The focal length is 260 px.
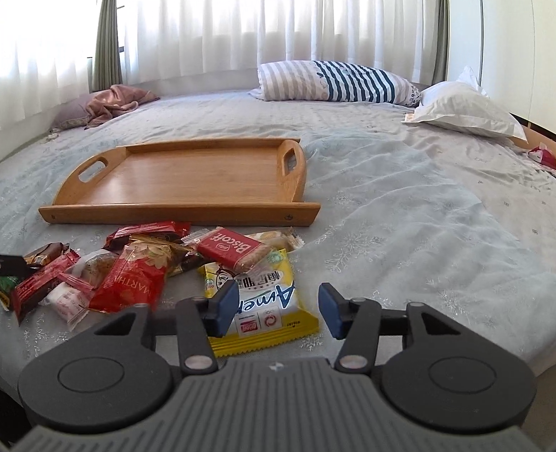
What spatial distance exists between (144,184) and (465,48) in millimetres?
1765

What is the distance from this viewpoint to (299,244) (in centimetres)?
23.6

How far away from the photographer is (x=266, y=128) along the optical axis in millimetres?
605

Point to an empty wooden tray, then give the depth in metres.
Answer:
[181, 213], 0.264 metres

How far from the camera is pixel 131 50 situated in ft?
4.336

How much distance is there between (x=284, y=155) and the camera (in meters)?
0.405

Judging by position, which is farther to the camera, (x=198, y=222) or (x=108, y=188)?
(x=108, y=188)

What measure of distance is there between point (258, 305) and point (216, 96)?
1.379 meters

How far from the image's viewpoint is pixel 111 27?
110.8 centimetres

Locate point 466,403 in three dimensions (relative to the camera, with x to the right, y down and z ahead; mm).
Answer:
(39, 37, 35)

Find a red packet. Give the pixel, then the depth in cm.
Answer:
(134, 280), 16.1 cm

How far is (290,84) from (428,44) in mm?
1192

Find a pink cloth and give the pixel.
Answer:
(113,100)

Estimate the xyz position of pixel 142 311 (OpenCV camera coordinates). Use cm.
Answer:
(-4.6, 2.9, 7.9)

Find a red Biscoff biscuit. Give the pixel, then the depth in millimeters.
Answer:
[234,250], 203 millimeters

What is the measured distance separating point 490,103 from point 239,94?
1.271 m

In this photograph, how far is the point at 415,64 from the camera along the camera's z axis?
1.408 m

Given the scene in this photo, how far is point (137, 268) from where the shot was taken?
168 mm

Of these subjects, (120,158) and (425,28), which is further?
(425,28)

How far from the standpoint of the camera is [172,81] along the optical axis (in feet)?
4.936

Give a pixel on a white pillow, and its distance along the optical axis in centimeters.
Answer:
(465, 109), 71.9 centimeters

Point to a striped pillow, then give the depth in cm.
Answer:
[334,83], 115.7 cm
